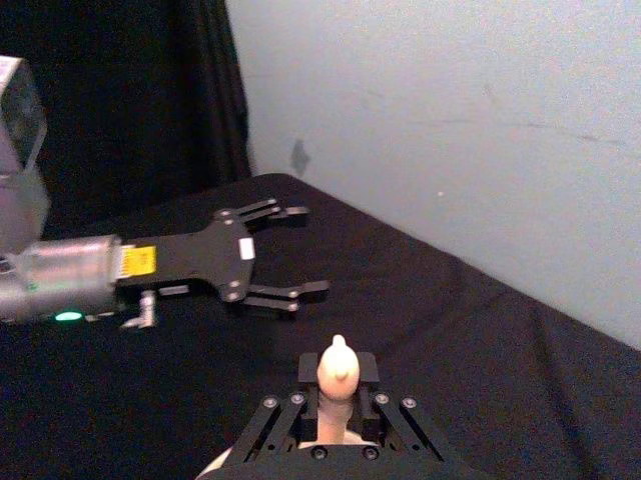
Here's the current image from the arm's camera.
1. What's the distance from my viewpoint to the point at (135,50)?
About 74.1 centimeters.
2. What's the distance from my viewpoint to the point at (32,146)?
About 19.4 centimeters.
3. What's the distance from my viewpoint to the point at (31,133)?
About 19.3 centimeters.
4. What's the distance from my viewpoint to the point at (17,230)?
About 22.2 centimeters.
